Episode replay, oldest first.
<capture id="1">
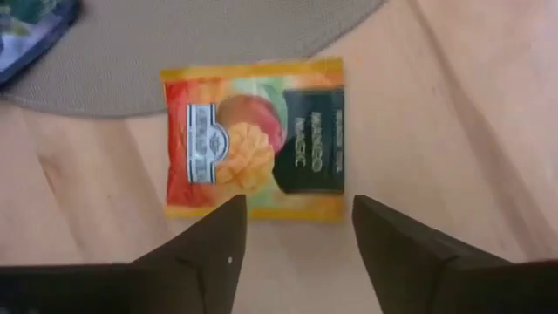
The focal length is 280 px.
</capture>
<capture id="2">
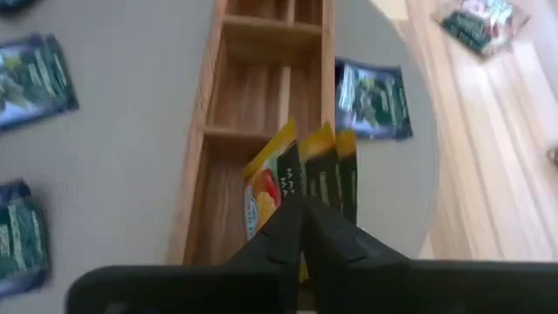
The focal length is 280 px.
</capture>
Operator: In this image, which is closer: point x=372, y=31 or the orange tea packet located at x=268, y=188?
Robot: Should be the orange tea packet located at x=268, y=188.
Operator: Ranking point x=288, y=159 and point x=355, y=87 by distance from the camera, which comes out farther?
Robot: Point x=355, y=87 sits farther back.
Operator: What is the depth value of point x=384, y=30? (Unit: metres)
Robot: The camera is 0.249 metres from point x=384, y=30.
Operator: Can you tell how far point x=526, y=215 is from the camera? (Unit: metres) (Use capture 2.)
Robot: That's 0.206 metres.
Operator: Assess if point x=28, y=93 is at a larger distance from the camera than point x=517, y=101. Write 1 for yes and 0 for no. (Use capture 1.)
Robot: 1
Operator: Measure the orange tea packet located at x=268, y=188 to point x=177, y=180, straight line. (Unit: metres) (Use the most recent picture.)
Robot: Close to 0.075 metres.
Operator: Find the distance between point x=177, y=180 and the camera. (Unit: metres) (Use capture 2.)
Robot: It's about 0.187 metres away.
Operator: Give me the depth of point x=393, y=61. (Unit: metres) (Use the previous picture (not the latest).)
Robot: Looks like 0.114 metres.
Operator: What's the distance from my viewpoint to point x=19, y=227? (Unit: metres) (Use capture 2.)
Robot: About 0.161 metres from the camera.
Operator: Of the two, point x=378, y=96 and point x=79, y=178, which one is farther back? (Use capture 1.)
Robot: Point x=79, y=178 is the farther one.
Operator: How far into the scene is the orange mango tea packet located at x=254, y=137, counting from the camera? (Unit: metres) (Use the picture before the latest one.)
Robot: The camera is 0.116 metres from the orange mango tea packet located at x=254, y=137.
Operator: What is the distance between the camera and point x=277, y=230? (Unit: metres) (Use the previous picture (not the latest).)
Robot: It's 0.121 metres away.
